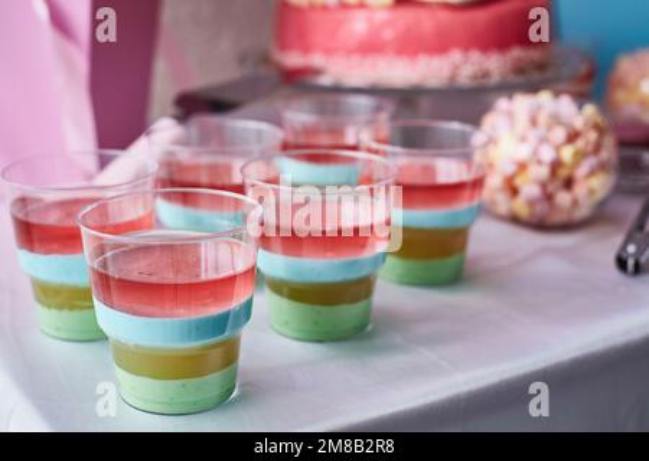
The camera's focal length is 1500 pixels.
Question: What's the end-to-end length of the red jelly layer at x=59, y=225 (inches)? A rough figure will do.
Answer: Roughly 3 inches.

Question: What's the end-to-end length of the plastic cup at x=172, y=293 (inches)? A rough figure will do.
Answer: Roughly 4 inches.

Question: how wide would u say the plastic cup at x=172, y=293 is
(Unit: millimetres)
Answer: 70 millimetres

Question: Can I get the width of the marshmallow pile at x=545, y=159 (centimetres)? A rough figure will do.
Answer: I'd say 9 centimetres.

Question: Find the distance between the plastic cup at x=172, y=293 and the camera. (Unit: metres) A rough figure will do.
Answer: Estimated at 0.67 metres.

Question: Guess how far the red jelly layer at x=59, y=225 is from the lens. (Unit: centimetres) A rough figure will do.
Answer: Estimated at 75 centimetres.

